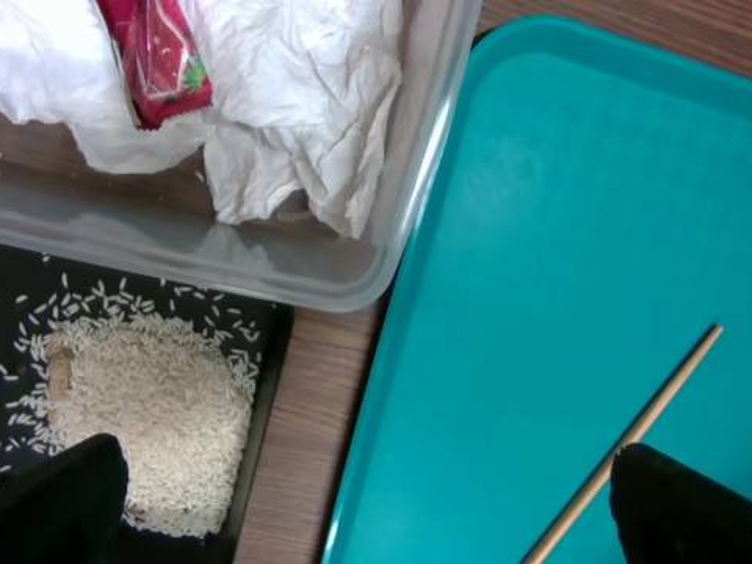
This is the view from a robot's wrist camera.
(1) In gripper coordinates, how is the red wrapper at (x=169, y=88) offset from the fingertips?
(1) left by 0.087 meters, up by 0.051 meters and forward by 0.163 meters (2) left by 0.087 meters, down by 0.051 meters and forward by 0.163 meters (3) right by 0.087 meters, down by 0.051 meters and forward by 0.163 meters (4) right by 0.087 meters, up by 0.051 meters and forward by 0.163 meters
Solution: 1
(2) The gripper must shift which way to line up with the teal tray at (x=646, y=212), left or right?
(1) left (2) right
Solution: 2
(3) Suppose you drive the end effector forward by 0.5 meters. Would you still come up short of the teal tray at (x=646, y=212)?
(1) No (2) Yes
Solution: 1
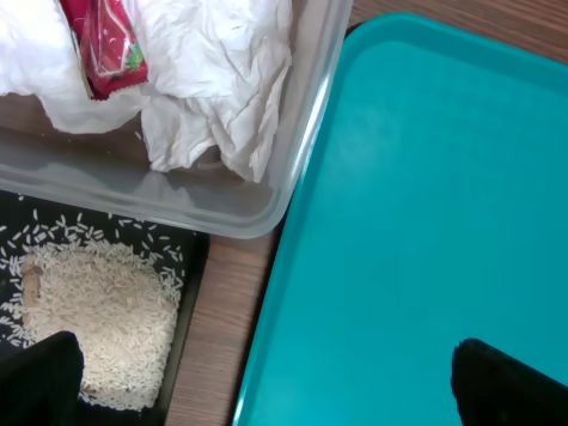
(4) The gripper must shift which way to line up with the teal tray at (x=468, y=229), left or right?
(1) left (2) right
Solution: 2
(5) Suppose you drive the end effector forward by 0.098 meters. Would you still come up short of the teal tray at (x=468, y=229)?
(1) Yes (2) No
Solution: 1
